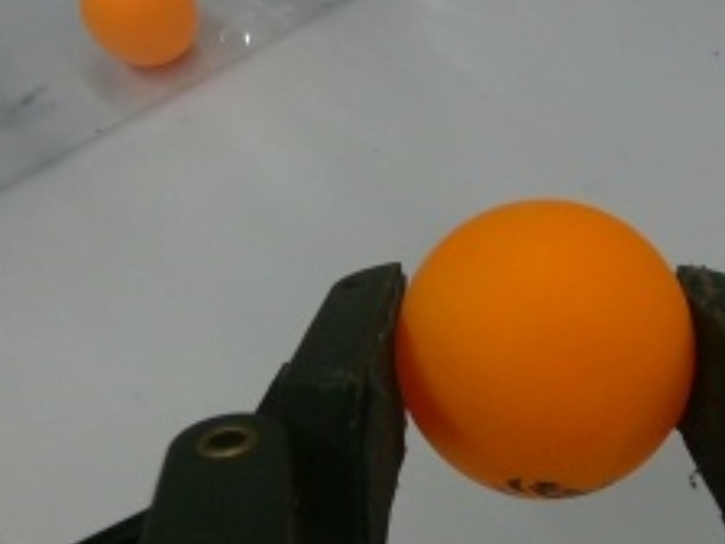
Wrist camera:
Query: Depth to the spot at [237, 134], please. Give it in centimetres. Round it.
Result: 27 cm
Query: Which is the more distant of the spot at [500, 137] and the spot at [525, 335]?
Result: the spot at [500, 137]
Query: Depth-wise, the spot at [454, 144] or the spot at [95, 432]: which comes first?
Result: the spot at [95, 432]
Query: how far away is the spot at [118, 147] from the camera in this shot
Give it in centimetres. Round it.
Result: 27 cm
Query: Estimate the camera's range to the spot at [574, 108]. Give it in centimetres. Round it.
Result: 26 cm
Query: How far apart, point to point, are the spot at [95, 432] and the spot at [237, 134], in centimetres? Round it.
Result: 12 cm
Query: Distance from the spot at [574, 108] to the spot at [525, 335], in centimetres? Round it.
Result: 21 cm
